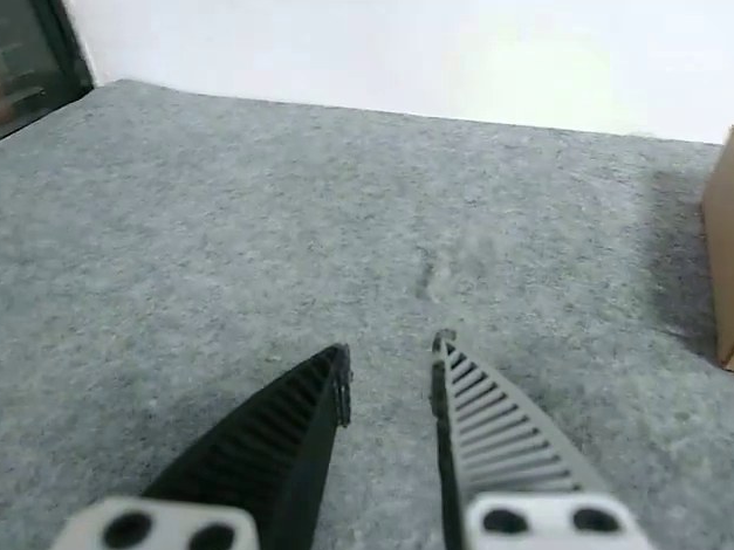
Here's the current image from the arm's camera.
the point at x=603, y=517 or the point at x=610, y=68 farther away: the point at x=610, y=68
